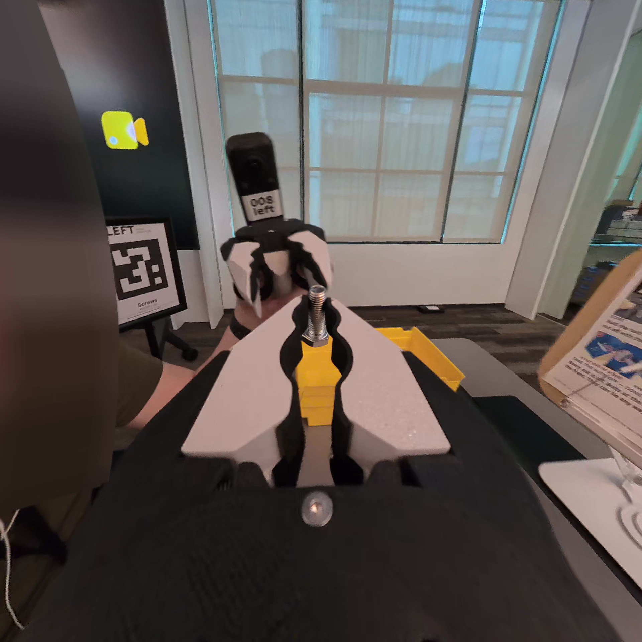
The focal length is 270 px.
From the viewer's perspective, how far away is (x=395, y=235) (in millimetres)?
2954

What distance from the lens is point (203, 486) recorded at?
0.187 feet

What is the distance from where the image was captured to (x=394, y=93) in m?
2.467

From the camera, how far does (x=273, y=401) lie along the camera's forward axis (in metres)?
0.076

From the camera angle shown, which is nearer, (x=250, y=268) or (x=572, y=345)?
(x=250, y=268)

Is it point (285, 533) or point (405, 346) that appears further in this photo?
point (405, 346)

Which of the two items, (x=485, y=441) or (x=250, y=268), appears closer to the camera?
(x=485, y=441)

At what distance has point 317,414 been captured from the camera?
48.3 centimetres

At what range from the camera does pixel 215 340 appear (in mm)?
2408

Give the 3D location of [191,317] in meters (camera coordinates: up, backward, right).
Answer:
(0.036, -2.769, -1.332)

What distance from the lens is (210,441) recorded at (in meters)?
0.066

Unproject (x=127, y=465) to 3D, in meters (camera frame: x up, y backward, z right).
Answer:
(-0.033, -0.061, -0.044)

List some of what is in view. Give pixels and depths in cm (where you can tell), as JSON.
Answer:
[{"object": "silver bolt", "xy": [314, 321], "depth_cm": 14.3}, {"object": "framed instruction board", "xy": [597, 364], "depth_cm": 34.2}, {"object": "yellow bin", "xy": [422, 350]}, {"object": "framed marker sign", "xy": [142, 274], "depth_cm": 79.0}, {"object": "white mat", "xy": [590, 500], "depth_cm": 37.0}]

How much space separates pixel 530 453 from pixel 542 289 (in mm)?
3118

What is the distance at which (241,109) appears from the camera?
240.2 centimetres

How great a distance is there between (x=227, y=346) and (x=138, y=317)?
58.4cm

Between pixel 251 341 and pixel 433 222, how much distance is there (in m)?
3.285

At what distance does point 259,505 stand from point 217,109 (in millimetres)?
3067
